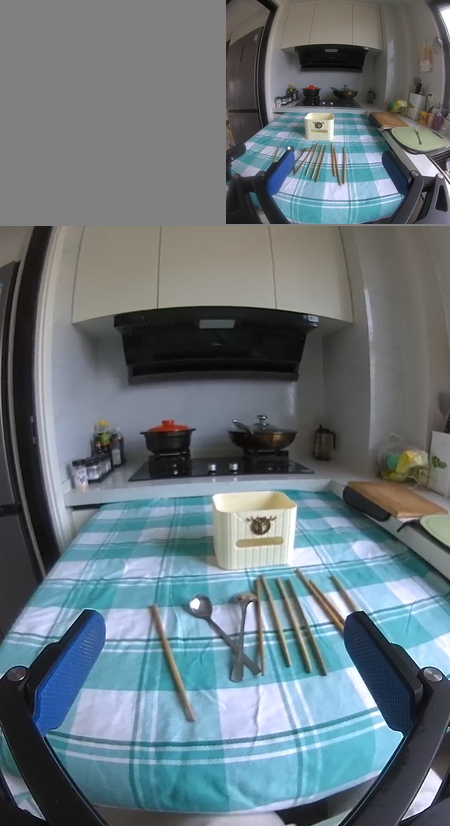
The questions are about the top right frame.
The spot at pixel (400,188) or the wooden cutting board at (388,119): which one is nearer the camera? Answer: The spot at pixel (400,188).
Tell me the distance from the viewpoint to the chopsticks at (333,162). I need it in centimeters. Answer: 40.8 centimeters, roughly.
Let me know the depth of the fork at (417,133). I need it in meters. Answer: Approximately 0.512 meters.
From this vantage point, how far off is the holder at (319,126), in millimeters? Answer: 553 millimeters from the camera.
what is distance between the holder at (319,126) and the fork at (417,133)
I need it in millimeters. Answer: Roughly 596 millimeters in a straight line.
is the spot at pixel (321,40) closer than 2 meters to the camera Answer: yep
